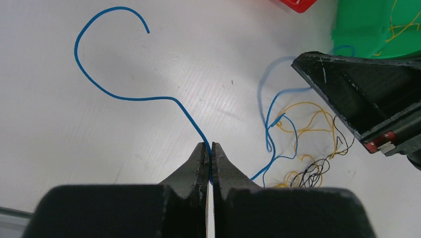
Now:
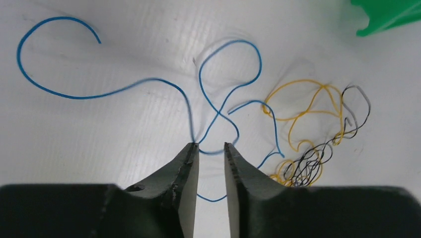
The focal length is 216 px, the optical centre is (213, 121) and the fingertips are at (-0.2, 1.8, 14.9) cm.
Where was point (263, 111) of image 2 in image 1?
[276, 123]
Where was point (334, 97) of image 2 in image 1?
[329, 120]
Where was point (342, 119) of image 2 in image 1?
[335, 140]
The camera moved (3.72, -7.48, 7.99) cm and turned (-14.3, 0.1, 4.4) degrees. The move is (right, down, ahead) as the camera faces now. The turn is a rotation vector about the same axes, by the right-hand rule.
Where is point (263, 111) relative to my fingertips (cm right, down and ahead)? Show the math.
Match in image 1: (276, 123)
Lens distortion: small
Without the rotation = (276, 123) rotated by (14.3, -0.1, -4.4) degrees = (275, 63)
Disparity in y = 63 − 111 = -48 px
Pixels from centre = 63 − 121 = -58 px
Depth = (focal length × move down − pixels from centre × move ahead) ÷ disparity = (216 × (-7.48) − (-58) × 7.99) ÷ (-48) = (-1615.68 − (-463.42)) ÷ (-48) = -1152.26 ÷ (-48) = 24.0 cm
Right of the camera = (x − centre x) × depth ÷ focal length = (263 − 213) × 24.0 ÷ 216 = 5.6 cm
Down from the camera = (y − centre y) × depth ÷ focal length = (111 − 121) × 24.0 ÷ 216 = -1.1 cm
Offset = (right, down, depth) − fingertips = (5.6, -1.1, 24.0) − (-0.2, 1.8, 14.9) = (5.8, -2.9, 9.1) cm
Between the fingers? no
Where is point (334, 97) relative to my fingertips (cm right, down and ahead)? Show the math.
Match in image 1: (329, 120)
Lens distortion: small
Without the rotation = (329, 120) rotated by (14.3, -0.1, -4.4) degrees = (330, 56)
Disparity in y = 56 − 97 = -41 px
Pixels from centre = 56 − 121 = -65 px
Depth = (focal length × move down − pixels from centre × move ahead) ÷ disparity = (216 × (-7.48) − (-65) × 7.99) ÷ (-41) = (-1615.68 − (-519.35)) ÷ (-41) = -1096.33 ÷ (-41) = 26.7 cm
Right of the camera ≈ 15.1 cm
Down from the camera ≈ -2.9 cm
Offset = (right, down, depth) − fingertips = (15.1, -2.9, 26.7) − (-0.2, 1.8, 14.9) = (15.3, -4.7, 11.8) cm
Between the fingers? no
